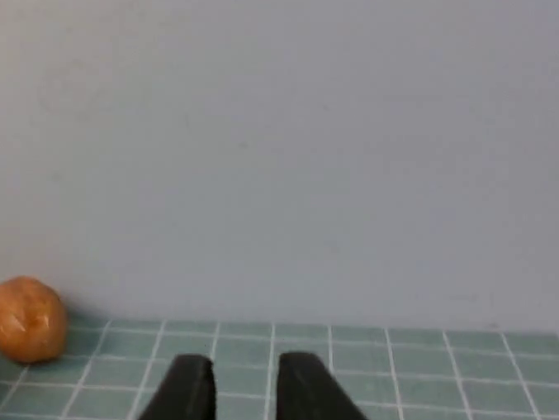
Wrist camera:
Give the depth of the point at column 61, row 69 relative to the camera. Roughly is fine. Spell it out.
fifty-seven centimetres
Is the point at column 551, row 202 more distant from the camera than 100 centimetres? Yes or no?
no
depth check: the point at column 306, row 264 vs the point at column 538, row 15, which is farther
the point at column 306, row 264
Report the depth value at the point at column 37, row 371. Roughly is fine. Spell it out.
fifty-eight centimetres
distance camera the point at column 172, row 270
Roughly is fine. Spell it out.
sixty-four centimetres
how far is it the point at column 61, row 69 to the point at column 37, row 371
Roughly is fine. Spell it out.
twenty-four centimetres
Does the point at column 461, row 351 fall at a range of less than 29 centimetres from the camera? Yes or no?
no
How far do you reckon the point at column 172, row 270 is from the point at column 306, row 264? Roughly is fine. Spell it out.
eleven centimetres
